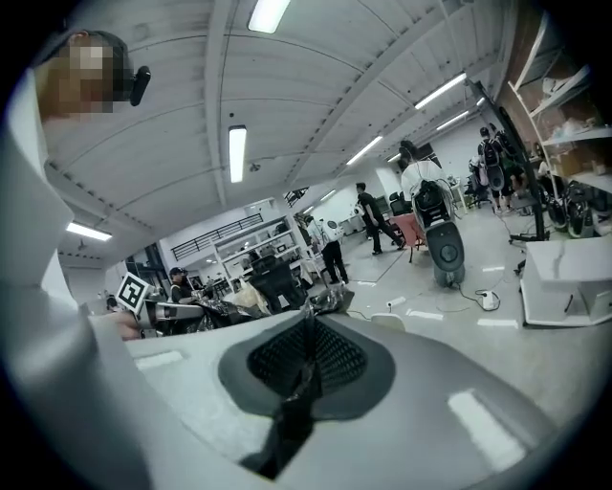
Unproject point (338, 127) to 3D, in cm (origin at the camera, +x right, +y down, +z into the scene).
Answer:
(65.7, -249.0, 263.7)

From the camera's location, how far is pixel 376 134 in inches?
133.04

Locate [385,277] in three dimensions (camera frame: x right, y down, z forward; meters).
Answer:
(1.285, 0.583, 2.215)

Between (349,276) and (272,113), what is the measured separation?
3.25 m

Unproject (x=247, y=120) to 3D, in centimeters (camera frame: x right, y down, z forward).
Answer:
(-86.3, -171.1, 158.1)

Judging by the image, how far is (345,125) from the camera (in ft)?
8.63

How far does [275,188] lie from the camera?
4.09 metres

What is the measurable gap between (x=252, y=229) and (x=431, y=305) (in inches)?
136.05

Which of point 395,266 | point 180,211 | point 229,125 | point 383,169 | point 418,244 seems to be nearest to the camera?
point 229,125

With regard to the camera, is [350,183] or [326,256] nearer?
[326,256]

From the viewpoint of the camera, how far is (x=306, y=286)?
11.211ft

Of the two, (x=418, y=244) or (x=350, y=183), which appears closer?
(x=418, y=244)

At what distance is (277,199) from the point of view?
4.10m

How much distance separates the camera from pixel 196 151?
1599mm

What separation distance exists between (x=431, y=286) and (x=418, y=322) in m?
0.58

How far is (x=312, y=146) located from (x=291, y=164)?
2.642 feet

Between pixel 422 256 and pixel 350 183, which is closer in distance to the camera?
pixel 422 256

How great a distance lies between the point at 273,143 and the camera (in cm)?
233.4

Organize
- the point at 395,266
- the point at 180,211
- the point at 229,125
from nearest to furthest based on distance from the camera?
the point at 229,125, the point at 395,266, the point at 180,211

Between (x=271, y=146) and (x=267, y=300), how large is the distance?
2.65m

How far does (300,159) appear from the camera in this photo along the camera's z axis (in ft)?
10.75

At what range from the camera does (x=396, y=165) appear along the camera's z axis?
16.035 feet

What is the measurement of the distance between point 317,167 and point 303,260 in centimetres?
298.1
